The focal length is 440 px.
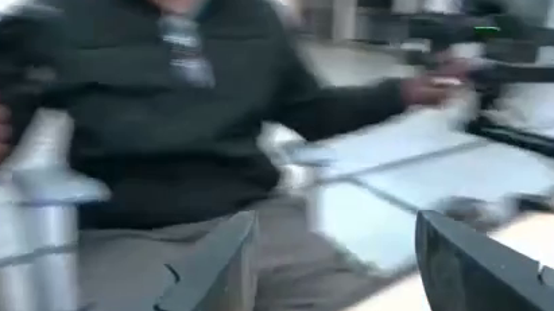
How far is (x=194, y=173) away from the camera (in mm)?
571

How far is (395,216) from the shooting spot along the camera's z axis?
7.206ft

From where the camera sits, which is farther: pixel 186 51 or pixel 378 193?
pixel 378 193

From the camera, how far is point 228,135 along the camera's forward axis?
578 mm

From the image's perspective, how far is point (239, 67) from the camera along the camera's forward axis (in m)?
0.582

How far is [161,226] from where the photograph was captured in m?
0.561

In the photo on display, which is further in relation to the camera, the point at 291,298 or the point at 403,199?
the point at 403,199

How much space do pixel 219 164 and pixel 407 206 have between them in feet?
6.106

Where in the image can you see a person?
(165, 84)

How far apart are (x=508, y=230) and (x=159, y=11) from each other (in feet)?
1.649

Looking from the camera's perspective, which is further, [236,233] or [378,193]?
[378,193]

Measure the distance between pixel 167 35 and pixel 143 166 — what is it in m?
0.164

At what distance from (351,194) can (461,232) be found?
238.5 centimetres

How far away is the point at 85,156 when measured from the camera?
0.531m

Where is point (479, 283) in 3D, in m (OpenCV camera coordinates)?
(0.035, 0.022, 0.075)

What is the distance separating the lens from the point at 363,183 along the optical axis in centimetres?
255.6

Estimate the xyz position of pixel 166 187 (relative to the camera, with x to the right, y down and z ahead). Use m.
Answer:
(-0.139, 0.041, 0.561)

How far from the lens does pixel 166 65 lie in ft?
1.784
